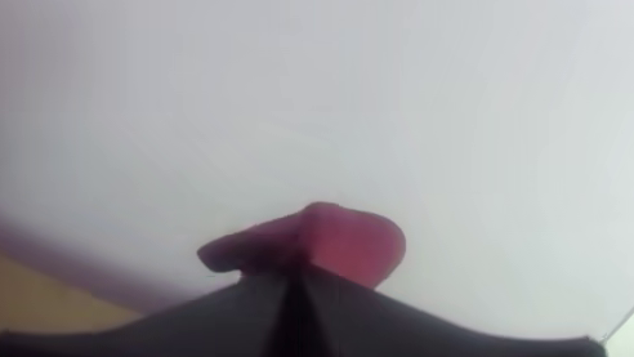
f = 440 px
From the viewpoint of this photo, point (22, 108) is 52.8cm away.
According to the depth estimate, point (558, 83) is 43.4cm from the camera.
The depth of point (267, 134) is 51.2cm.
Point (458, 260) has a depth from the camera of 58.9cm.
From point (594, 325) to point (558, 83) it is 48.7cm.
